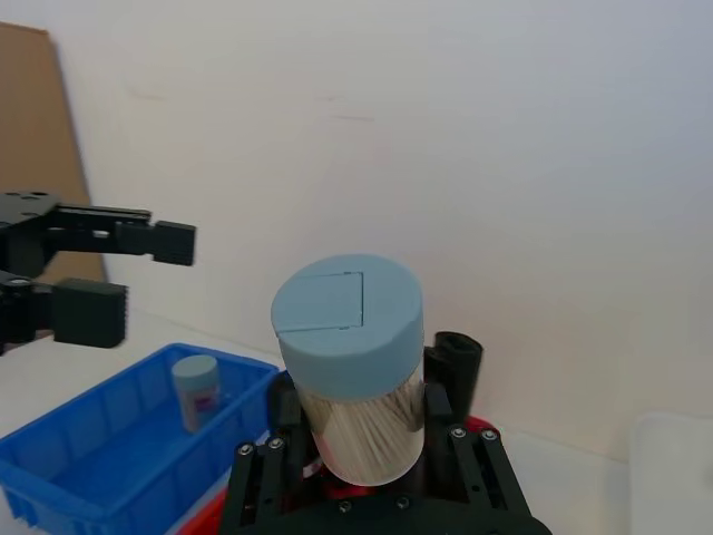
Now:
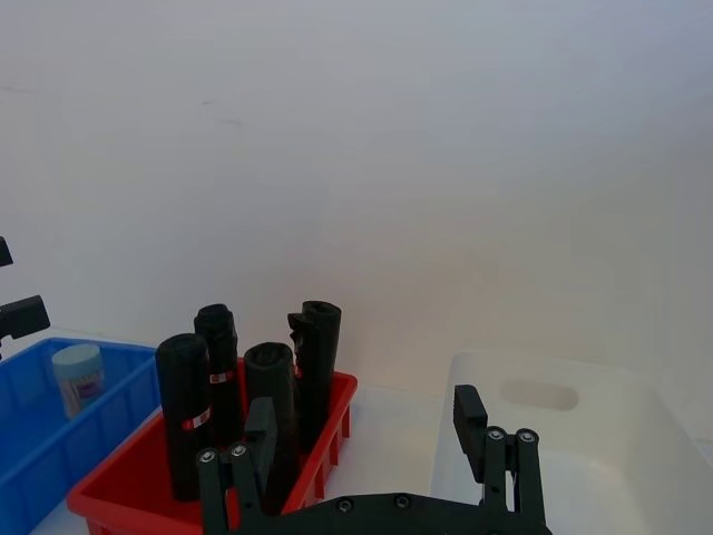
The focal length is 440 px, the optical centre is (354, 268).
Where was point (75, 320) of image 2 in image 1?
[200, 322]
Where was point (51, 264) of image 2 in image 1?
[181, 267]
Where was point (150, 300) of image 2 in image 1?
[269, 309]
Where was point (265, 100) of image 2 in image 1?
[396, 93]
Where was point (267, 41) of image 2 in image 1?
[401, 23]
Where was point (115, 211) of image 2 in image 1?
[237, 216]
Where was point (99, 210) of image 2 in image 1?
[223, 215]
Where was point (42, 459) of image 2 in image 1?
[154, 487]
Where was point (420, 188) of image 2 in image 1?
[589, 194]
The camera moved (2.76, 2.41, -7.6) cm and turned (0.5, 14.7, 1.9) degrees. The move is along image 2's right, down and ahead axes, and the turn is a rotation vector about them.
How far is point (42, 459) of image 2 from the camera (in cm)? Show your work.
Same point in image 1: (154, 487)
Lens distortion: small
Without the rotation = (154, 487) rotated by (-0.5, -14.7, -1.9) degrees = (4, 540)
Parallax in y = 540 - 459 = 81 px
Pixels from centre = 540 - 268 = 272 px
Depth = (focal length × move down - pixels from centre × move ahead) / parallax = (440 × 2.41 - 272 × (-7.6)) / 81 = (1060.4 - (-2067.2)) / 81 = 3127.6 / 81 = 38.6 cm
